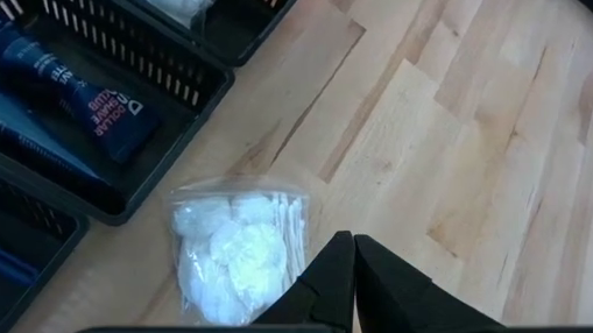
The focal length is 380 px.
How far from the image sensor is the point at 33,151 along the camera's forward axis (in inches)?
7.98

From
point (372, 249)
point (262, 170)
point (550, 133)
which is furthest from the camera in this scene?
point (550, 133)

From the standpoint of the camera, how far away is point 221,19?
308 millimetres

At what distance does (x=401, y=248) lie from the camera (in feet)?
0.937

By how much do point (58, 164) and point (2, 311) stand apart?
0.084 metres

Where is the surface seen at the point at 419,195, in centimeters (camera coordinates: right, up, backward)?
(10.3, -2.4, -30.7)

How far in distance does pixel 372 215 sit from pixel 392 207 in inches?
0.77

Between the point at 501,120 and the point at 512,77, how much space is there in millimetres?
61

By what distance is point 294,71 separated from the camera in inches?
12.34

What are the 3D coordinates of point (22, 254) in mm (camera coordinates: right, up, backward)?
(-151, -49, -214)

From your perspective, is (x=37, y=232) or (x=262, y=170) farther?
(x=262, y=170)

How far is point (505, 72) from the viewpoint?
391 mm

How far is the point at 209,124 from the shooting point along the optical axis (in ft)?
0.908

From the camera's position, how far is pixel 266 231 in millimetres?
238

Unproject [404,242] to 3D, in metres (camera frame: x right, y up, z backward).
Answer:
(0.085, -0.060, -0.289)

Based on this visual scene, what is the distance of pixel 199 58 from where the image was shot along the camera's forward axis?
0.233 m

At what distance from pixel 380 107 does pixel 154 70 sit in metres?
0.181

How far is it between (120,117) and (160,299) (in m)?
0.115

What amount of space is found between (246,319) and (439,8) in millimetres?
358

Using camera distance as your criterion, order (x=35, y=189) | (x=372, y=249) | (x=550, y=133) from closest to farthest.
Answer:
(x=372, y=249) → (x=35, y=189) → (x=550, y=133)

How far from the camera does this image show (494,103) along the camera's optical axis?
371mm

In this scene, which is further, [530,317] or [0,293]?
[530,317]

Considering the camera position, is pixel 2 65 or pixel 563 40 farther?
pixel 563 40
